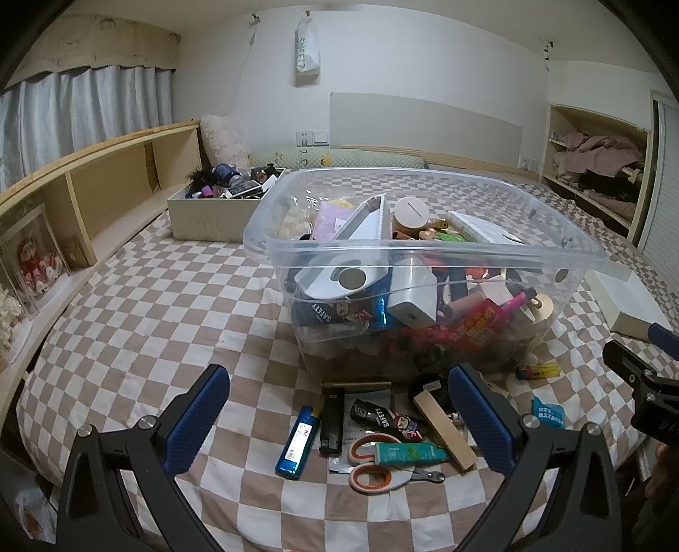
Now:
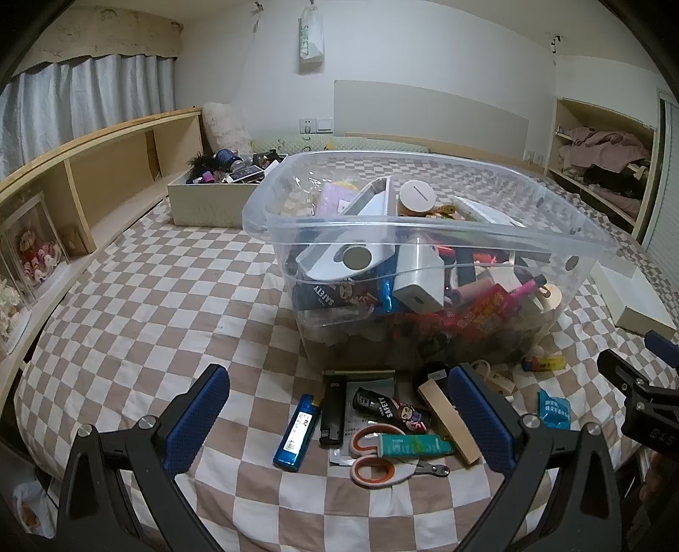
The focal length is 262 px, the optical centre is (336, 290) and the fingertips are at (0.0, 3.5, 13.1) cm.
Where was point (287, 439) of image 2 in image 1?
[288, 448]
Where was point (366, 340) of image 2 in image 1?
[362, 354]
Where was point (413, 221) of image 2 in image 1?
[407, 243]
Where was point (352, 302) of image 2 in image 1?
[348, 319]
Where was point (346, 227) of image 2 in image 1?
[341, 251]
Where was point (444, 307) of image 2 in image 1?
[437, 321]
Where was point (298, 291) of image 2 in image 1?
[297, 308]
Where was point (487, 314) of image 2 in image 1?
[479, 328]
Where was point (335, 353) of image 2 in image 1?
[333, 366]
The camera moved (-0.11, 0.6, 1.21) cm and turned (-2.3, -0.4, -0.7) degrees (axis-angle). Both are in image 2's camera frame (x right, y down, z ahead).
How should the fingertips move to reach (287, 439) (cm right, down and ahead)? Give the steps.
Match in image 1: (288, 448)
Lens distortion: too large to triangulate
Estimated depth ≈ 21.7 cm
Right of the camera ≈ -4.7 cm
Down from the camera ≈ 14.1 cm
Offset = (right, down, depth) − fingertips = (-4.7, 14.1, 21.7) − (0.0, 3.5, 13.1) = (-4.7, 10.6, 8.6) cm
Is that point where the fingertips would close? no
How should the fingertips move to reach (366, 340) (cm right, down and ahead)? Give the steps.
Match in image 1: (362, 354)
Lens distortion: small
Without the rotation = (362, 354) rotated by (2.3, 0.4, 0.7) degrees = (363, 343)
Parallax in x = 363 − 366 = -3 px, too small to triangulate
Estimated depth ≈ 24.9 cm
Right of the camera ≈ 2.8 cm
Down from the camera ≈ 4.9 cm
Offset = (right, down, depth) − fingertips = (2.8, 4.9, 24.9) − (0.0, 3.5, 13.1) = (2.8, 1.4, 11.8) cm
Is that point where the fingertips would close? no
